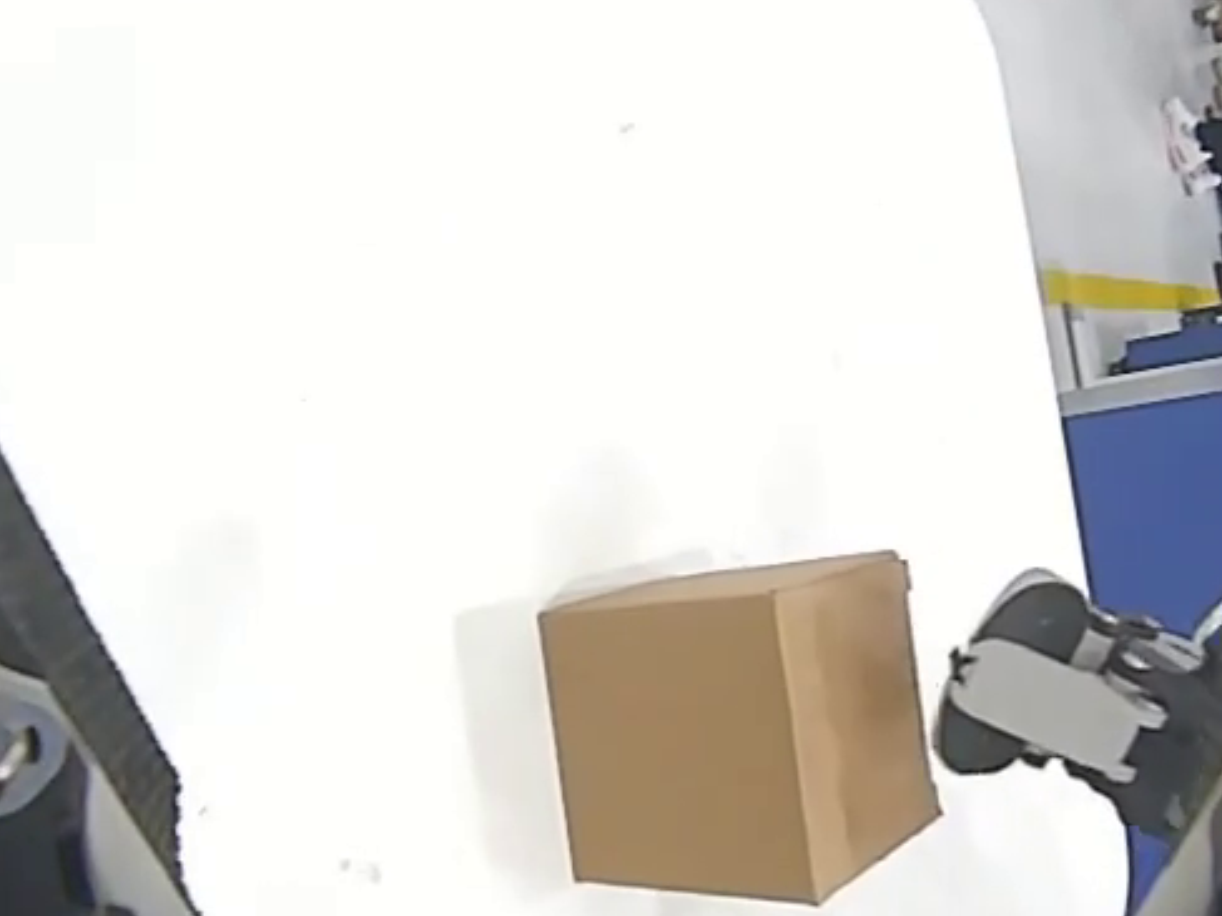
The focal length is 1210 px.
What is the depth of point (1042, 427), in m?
0.740
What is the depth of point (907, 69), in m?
0.645
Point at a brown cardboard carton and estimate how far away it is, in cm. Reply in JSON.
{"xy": [736, 721], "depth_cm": 31.6}
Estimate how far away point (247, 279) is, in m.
0.288
